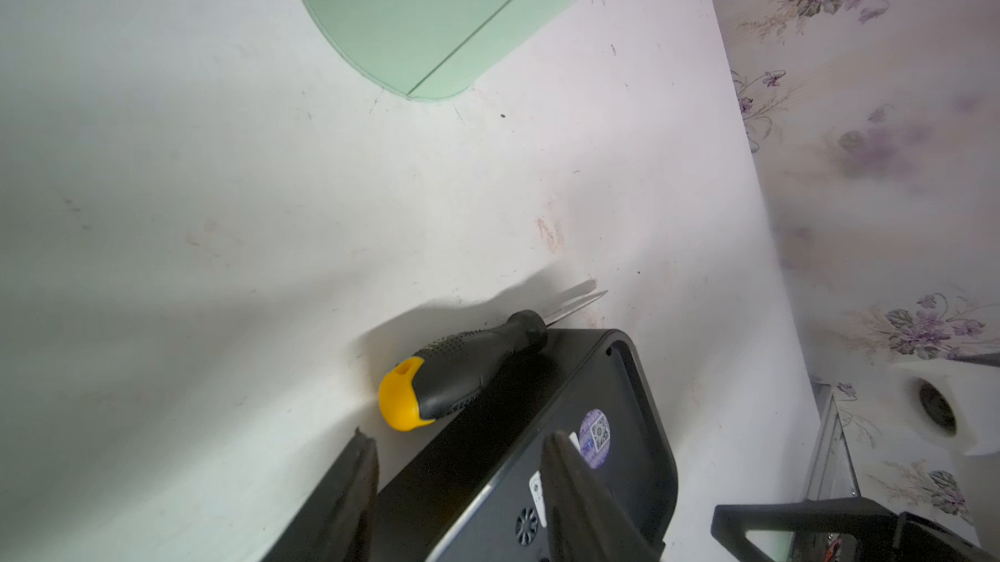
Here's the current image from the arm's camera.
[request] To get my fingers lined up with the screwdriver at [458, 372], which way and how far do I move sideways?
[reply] left 0.2 centimetres
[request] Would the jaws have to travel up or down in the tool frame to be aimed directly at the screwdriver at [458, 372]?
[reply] down
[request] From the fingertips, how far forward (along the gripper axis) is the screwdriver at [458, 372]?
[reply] around 4.6 centimetres
